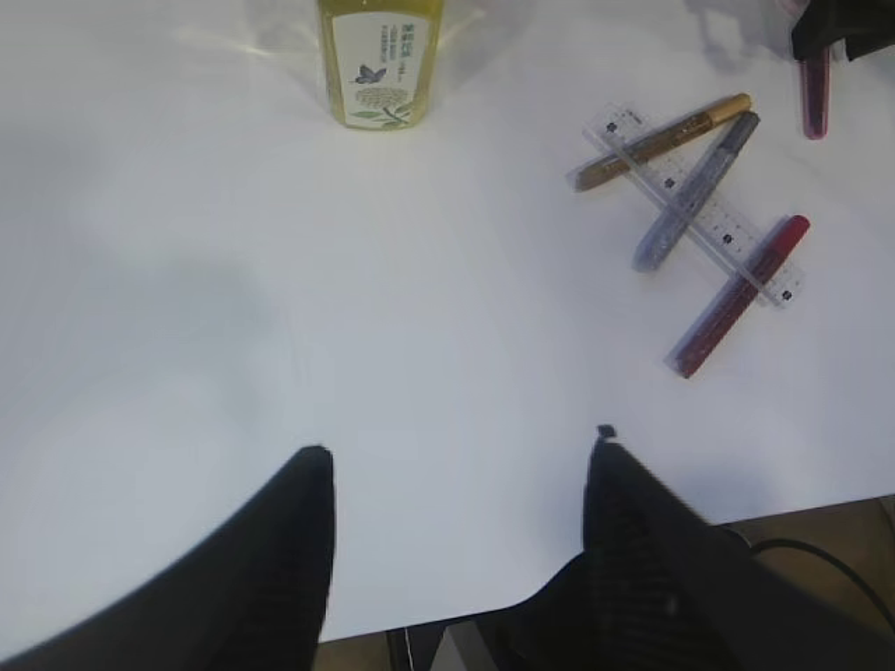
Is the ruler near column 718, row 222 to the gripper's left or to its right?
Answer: Right, judging by the image.
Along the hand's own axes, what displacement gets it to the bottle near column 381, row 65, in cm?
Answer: You'd move 3.8 cm left, 6.5 cm up and 26.5 cm forward.
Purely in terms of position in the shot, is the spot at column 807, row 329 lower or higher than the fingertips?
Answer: The spot at column 807, row 329 is higher in the shot.
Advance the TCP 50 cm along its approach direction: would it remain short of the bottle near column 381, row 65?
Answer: No
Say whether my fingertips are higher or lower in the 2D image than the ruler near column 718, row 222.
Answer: In the 2D image, the fingertips appear lower than the ruler near column 718, row 222.
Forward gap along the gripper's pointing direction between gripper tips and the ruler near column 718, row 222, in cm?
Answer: Looks like 33.7 cm.
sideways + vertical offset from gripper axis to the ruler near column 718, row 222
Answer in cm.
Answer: The alignment correction needed for the ruler near column 718, row 222 in the gripper's own frame is 16.9 cm right and 3.3 cm down.
